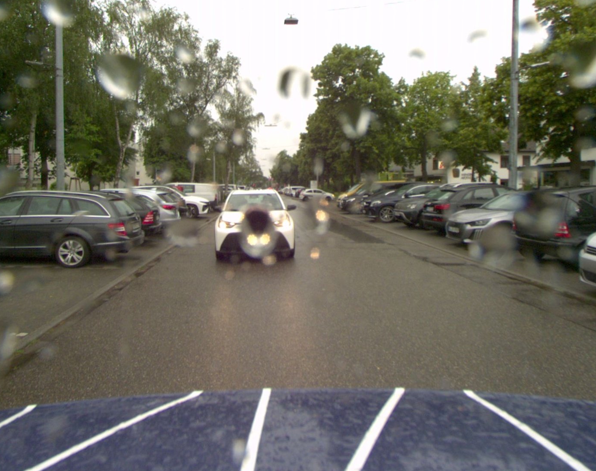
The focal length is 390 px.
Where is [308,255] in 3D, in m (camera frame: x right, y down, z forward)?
(0.20, 0.46, 9.62)

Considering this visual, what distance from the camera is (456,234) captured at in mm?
10579

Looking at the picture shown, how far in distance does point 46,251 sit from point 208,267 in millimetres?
3102

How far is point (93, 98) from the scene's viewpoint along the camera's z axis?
671 inches

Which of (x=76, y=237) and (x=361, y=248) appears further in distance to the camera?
(x=361, y=248)

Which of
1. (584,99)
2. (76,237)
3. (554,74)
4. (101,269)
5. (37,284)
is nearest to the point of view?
(37,284)

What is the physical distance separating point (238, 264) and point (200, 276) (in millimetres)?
1187

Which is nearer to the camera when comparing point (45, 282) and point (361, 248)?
point (45, 282)

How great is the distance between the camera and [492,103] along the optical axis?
20.2 m

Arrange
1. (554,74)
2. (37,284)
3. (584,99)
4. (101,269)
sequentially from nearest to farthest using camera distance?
(37,284)
(101,269)
(554,74)
(584,99)

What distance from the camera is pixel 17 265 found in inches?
283

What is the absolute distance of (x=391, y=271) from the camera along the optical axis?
8211 mm

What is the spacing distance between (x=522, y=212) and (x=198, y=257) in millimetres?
7167

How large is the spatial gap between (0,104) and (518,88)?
84.1ft

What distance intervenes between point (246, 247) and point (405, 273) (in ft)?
10.5

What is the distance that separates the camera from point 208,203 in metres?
20.2

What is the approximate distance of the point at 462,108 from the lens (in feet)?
89.9

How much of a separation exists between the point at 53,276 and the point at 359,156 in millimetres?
28543

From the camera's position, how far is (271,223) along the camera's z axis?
27.6 feet

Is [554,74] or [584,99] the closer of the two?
[554,74]

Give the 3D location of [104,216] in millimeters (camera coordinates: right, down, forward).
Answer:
(-3775, -375, 7319)

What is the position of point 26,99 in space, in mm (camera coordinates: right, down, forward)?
(-11708, -5811, 15424)

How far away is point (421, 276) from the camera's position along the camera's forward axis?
7850 millimetres
